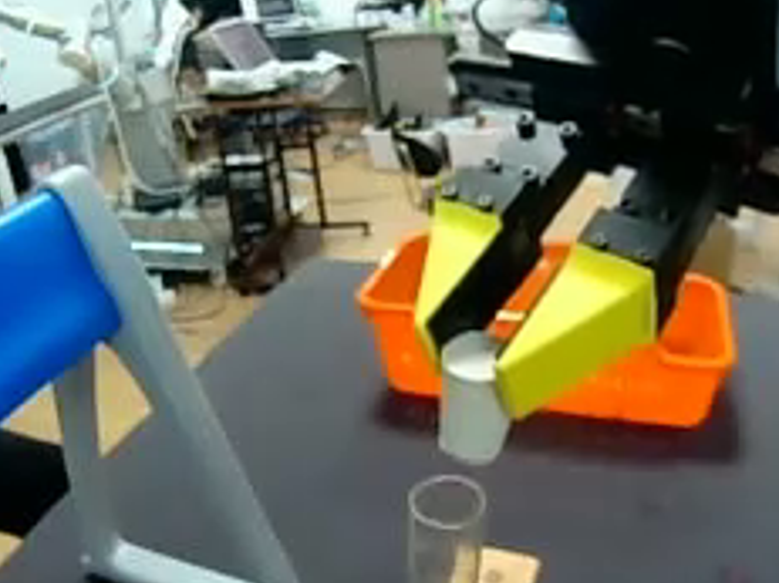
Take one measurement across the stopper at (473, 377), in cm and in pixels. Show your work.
True span ≈ 3.4 cm
Opposite edges: (473, 331), (473, 463)
Span in the image = 463 - 331 = 132 px
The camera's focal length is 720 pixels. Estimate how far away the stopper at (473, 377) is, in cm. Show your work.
Depth = focal length · true span / span in the image = 720 · 3.4 / 132 = 18.5 cm
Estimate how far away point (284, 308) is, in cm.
75.9
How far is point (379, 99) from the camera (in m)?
3.891
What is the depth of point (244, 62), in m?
2.421
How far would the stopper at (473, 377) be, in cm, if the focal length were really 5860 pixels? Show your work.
Depth = focal length · true span / span in the image = 5860 · 3.4 / 132 = 150.9 cm
